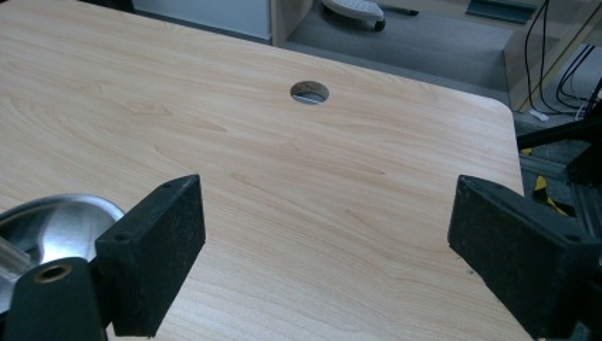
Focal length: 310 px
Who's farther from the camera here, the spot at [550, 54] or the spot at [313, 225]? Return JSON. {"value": "spot at [550, 54]"}
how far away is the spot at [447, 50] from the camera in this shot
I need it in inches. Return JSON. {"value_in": 64.5}
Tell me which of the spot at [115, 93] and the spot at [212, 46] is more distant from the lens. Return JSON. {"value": "spot at [212, 46]"}
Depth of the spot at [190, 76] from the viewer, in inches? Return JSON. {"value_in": 15.9}
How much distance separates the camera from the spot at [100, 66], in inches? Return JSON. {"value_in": 16.0}
